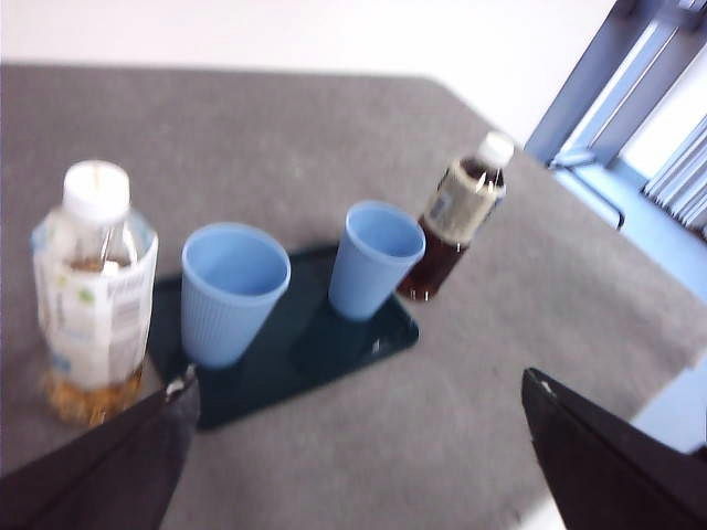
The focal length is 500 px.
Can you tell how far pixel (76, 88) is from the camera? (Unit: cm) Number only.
65.8

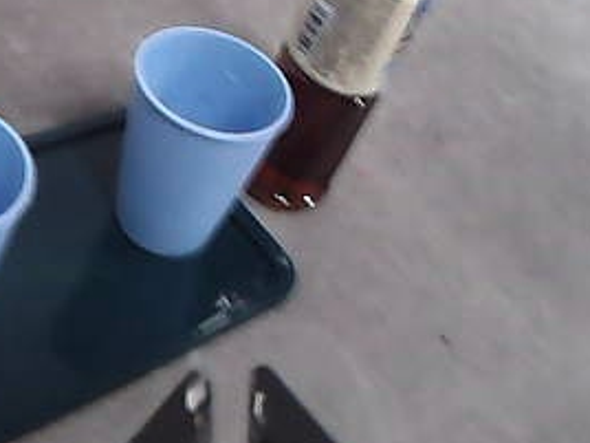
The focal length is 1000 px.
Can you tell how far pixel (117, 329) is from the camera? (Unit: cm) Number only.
52.3

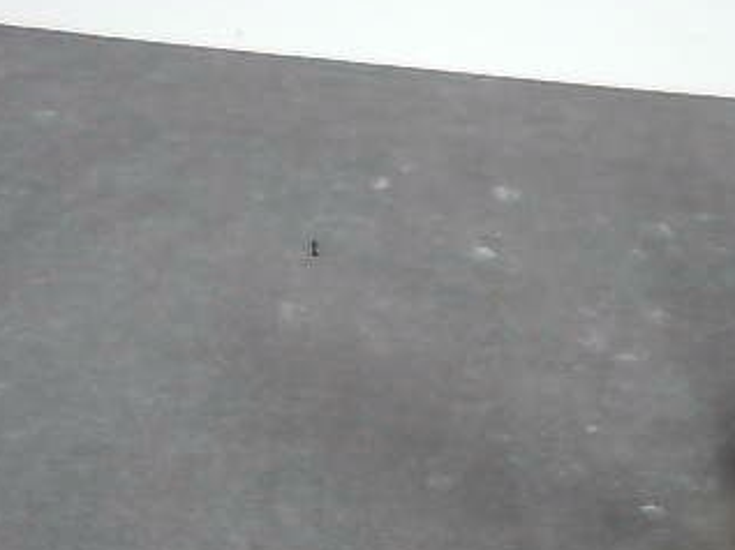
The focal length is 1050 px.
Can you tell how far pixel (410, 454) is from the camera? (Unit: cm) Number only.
34.4

